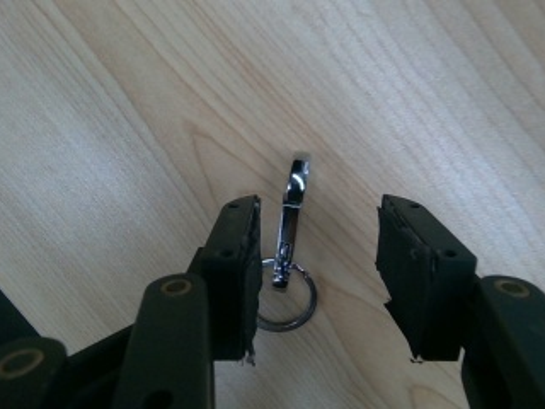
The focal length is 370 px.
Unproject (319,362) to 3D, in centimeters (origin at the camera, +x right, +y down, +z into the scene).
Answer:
(1.8, 6.1, 14.3)

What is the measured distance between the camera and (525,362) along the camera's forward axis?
4.9 centimetres

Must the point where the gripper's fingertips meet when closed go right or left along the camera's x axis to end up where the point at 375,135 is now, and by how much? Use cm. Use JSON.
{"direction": "right", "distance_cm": 2.3}

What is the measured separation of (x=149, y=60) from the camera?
5.38 inches

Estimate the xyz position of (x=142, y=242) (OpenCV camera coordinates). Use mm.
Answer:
(-50, 15, 144)

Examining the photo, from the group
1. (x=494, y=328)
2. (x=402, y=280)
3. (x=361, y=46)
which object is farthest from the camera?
(x=361, y=46)

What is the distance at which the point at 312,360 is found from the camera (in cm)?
14.3

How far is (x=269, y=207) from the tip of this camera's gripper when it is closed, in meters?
0.030

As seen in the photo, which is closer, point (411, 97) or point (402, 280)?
point (402, 280)

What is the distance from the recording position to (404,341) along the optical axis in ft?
0.456

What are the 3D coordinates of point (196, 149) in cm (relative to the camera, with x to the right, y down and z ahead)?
(-2.8, -2.0, 13.8)

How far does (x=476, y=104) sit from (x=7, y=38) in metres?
0.173

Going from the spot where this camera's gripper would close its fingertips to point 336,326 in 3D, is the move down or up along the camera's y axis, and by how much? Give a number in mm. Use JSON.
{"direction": "down", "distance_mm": 40}

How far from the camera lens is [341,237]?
0.450ft

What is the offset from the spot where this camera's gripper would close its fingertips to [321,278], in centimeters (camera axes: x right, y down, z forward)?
(0.5, 2.2, 2.7)

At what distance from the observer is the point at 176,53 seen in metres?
0.136

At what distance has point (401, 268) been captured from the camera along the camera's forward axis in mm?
85

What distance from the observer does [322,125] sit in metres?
0.133

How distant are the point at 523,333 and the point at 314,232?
0.284 ft

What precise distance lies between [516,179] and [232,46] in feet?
0.372

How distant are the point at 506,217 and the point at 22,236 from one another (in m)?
0.184

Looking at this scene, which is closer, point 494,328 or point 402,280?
point 494,328

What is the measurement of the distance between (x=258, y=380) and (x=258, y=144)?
9.2 centimetres

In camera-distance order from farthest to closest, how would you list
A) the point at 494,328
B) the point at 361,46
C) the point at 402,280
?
1. the point at 361,46
2. the point at 402,280
3. the point at 494,328

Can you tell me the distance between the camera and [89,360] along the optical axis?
6.2 cm

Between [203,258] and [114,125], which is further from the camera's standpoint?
[114,125]

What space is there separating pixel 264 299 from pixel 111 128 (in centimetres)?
8.6
